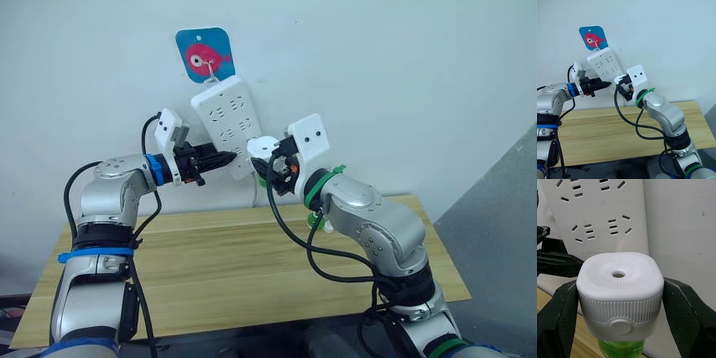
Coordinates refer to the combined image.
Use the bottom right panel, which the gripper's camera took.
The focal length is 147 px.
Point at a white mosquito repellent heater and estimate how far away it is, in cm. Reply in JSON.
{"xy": [620, 293], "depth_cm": 7.8}
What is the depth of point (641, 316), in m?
0.082
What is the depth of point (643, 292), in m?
0.078
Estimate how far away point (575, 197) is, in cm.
12.6
